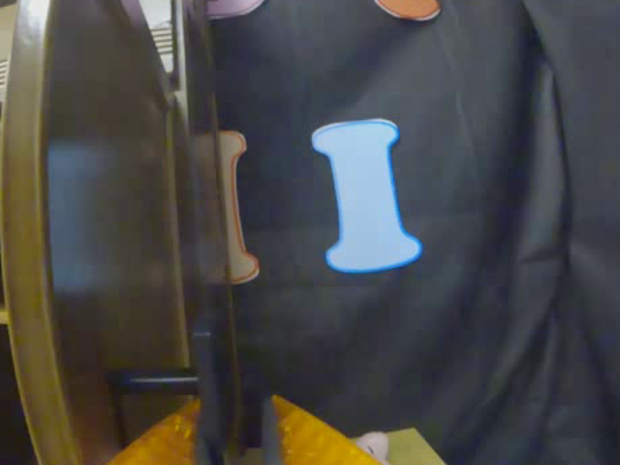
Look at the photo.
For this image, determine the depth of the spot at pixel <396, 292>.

about 751 mm

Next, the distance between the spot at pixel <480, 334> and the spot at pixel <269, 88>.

about 658 mm

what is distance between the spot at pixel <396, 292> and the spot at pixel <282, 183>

about 295 mm

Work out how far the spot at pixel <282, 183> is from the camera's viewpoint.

about 745 mm

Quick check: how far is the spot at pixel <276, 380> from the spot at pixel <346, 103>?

about 580 mm

